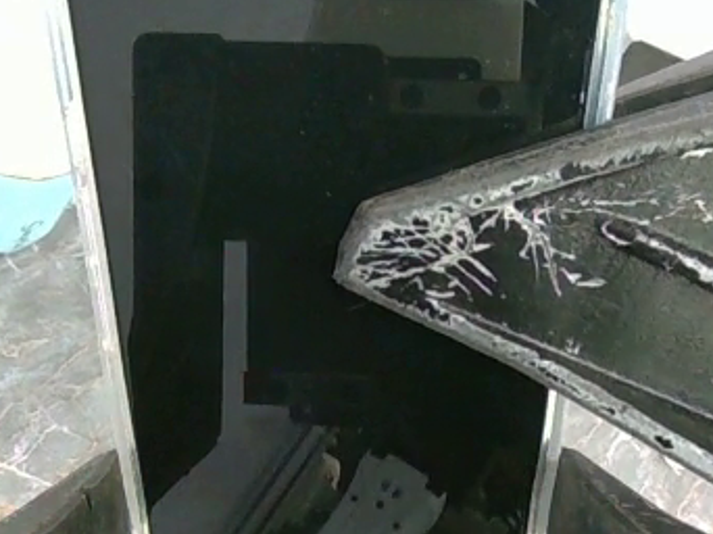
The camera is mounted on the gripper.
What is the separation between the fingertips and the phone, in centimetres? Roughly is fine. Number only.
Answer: 8
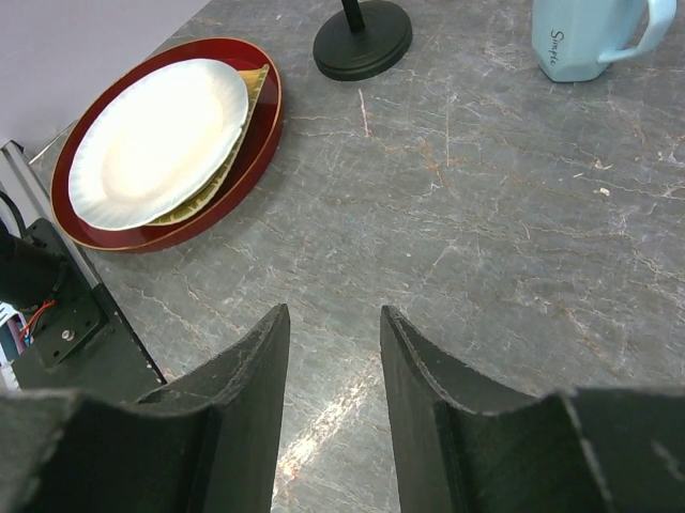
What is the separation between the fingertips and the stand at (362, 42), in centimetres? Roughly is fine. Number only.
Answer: 39
